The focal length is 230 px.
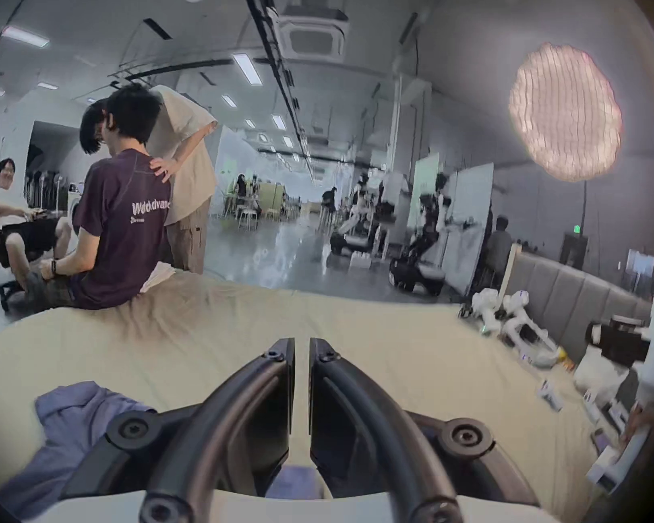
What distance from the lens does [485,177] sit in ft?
7.711

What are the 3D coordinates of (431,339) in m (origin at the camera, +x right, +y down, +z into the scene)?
(0.385, 0.288, 0.762)

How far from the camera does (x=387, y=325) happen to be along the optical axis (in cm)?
83.9

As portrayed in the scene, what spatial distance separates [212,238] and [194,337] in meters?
3.877

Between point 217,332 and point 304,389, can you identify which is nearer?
point 304,389

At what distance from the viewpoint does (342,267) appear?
3.427 m

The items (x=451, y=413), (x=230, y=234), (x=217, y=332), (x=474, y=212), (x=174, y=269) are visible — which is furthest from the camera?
(x=230, y=234)

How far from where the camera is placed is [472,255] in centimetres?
261.5

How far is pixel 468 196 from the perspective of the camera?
109.16 inches

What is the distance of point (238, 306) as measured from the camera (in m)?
0.767

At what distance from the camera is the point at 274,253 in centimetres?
363.7

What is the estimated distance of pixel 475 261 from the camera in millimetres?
2526

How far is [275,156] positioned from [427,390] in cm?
774.7

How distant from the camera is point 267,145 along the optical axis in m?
6.870

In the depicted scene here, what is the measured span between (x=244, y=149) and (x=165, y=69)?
12.282 ft

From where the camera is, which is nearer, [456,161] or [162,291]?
[162,291]

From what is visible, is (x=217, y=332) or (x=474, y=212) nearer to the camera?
(x=217, y=332)

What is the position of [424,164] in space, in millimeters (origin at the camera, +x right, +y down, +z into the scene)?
(1898, -1804, 3878)

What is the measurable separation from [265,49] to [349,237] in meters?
3.762

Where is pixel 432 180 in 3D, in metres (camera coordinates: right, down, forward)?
(1.823, -1.342, 3.473)

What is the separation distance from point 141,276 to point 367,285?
2447mm

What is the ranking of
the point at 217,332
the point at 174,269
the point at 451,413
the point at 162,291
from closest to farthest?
the point at 451,413 < the point at 217,332 < the point at 162,291 < the point at 174,269

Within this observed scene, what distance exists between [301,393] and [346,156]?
7416mm
